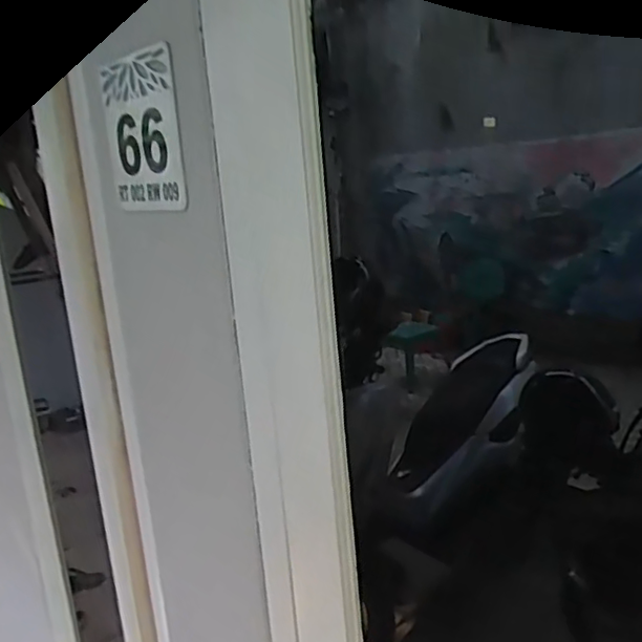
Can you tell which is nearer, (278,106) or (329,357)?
(329,357)

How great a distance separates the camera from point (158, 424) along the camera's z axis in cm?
85.8

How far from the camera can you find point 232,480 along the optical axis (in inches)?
36.20

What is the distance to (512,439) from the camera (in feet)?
9.111

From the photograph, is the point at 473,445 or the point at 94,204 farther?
the point at 473,445

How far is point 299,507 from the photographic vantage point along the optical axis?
0.631 meters

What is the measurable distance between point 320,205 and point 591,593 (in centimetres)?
150.2

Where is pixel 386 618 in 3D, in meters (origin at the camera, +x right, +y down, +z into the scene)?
(0.237, 1.076, 2.395)

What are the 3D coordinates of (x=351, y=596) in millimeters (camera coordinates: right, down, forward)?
(26, 236, 567)

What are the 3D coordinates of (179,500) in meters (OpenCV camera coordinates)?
(-0.191, 0.243, 0.895)

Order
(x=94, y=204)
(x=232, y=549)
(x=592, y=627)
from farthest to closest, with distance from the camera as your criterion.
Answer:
(x=592, y=627) > (x=232, y=549) > (x=94, y=204)

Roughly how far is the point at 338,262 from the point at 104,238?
56.19 inches

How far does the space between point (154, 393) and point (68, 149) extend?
1.032 feet

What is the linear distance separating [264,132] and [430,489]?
2164mm

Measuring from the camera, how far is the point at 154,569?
3.060 feet

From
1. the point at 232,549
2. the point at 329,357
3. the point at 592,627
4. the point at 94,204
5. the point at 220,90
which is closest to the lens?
the point at 329,357

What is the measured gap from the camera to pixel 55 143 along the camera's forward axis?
828 mm

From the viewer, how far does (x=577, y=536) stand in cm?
163.2

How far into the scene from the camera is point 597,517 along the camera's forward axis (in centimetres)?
162.3

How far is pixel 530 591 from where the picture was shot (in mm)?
2365

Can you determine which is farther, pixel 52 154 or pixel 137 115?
pixel 52 154

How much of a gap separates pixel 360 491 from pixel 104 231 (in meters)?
1.728

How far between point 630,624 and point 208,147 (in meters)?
1.565
